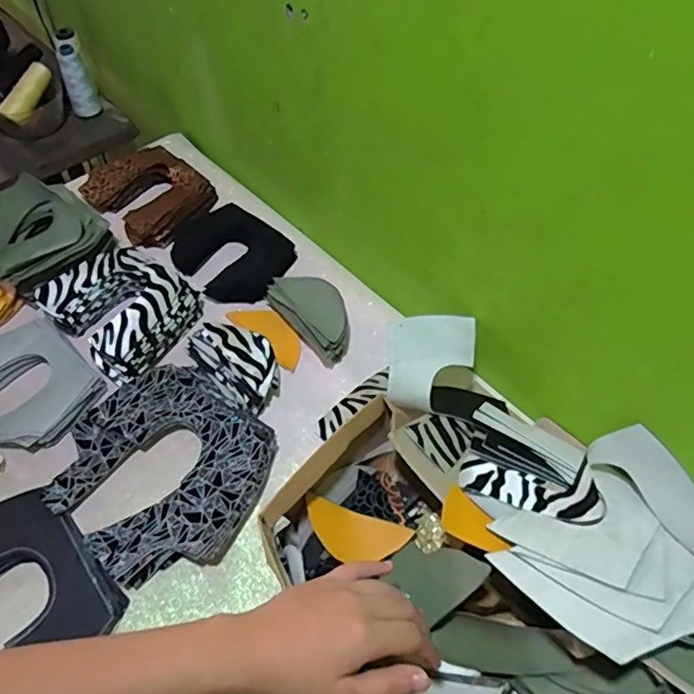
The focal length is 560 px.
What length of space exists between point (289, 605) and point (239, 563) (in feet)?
0.525

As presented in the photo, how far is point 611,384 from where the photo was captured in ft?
1.675

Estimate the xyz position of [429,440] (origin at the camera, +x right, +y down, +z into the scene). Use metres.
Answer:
(0.074, 0.085, 0.523)

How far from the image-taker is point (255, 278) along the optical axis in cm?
70.8

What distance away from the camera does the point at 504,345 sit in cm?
57.4

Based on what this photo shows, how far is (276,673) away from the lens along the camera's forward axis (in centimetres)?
34.3

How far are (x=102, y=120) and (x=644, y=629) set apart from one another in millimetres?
982

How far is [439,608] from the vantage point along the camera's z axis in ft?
1.509

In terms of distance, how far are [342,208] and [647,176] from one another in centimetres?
34.5

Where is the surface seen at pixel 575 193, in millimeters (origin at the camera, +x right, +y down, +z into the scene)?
(182, -124, 452)

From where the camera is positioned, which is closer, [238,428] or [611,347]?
[611,347]

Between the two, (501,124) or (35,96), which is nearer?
(501,124)

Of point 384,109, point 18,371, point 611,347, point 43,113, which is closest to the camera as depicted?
point 611,347

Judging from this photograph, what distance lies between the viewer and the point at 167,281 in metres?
0.641

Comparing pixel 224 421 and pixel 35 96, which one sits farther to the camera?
pixel 35 96

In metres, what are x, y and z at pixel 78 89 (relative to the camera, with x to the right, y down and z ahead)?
(-0.435, -0.418, 0.858)

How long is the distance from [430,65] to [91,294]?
1.491 ft

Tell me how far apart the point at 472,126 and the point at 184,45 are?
48.8 cm

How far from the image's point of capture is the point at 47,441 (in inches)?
22.32

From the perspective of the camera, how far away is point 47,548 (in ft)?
1.731

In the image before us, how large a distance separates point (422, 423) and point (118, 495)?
0.322m

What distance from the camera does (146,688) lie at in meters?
0.327

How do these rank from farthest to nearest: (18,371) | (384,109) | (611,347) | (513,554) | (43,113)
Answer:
(43,113), (18,371), (384,109), (611,347), (513,554)
